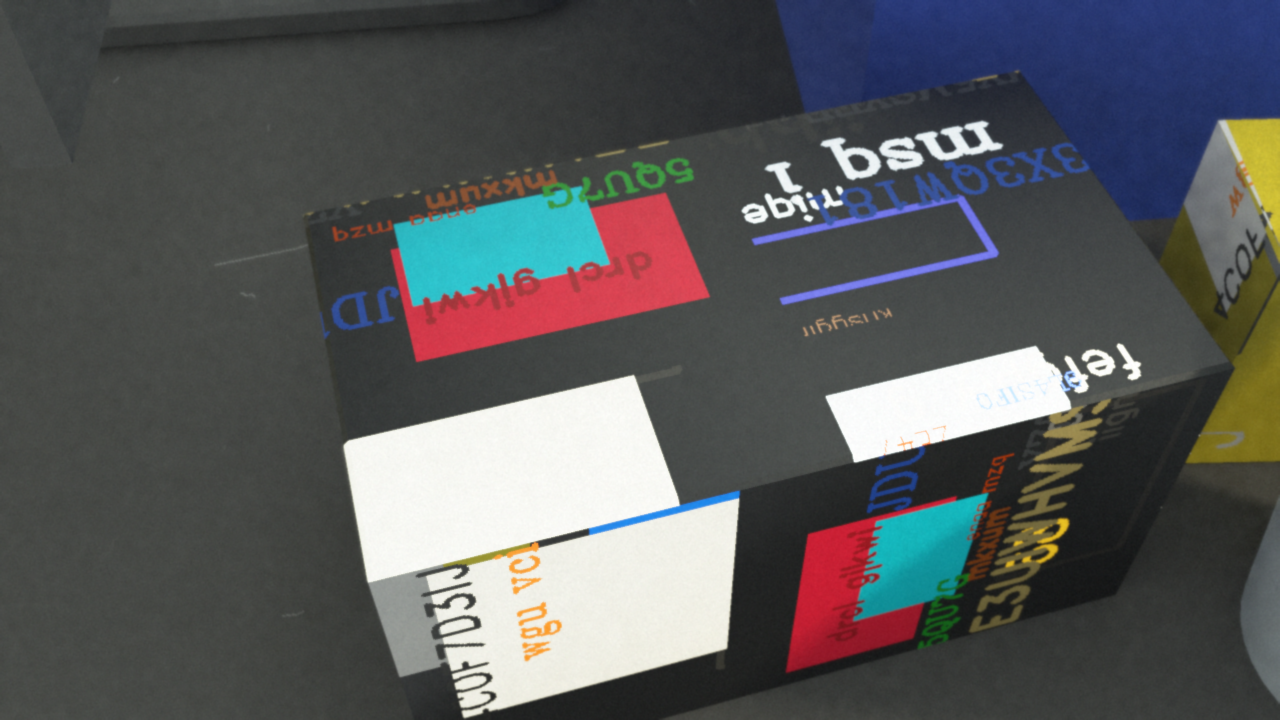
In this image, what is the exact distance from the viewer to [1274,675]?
0.232 metres

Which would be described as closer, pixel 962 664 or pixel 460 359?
pixel 460 359

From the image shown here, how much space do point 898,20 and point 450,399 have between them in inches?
4.85

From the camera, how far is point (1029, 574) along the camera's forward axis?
0.230m

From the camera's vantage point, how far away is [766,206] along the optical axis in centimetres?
21.7

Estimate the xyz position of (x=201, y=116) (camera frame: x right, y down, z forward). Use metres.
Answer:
(-0.109, -0.060, 0.335)

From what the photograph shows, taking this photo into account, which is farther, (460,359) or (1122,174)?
(1122,174)

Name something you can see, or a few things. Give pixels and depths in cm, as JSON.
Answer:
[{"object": "box", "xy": [751, 403], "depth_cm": 19.2}]

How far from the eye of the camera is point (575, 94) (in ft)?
1.112

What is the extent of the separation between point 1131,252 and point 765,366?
6.2 cm

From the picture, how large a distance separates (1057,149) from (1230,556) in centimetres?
8.8

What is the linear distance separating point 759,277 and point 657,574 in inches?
1.89

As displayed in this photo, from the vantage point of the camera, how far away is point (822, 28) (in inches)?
12.01

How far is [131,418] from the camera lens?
0.276 metres

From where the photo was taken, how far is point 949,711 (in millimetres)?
234

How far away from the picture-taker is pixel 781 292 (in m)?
0.205

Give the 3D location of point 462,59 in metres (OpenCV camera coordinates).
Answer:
(-0.046, -0.078, 0.348)

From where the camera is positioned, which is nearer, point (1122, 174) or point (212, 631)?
point (212, 631)
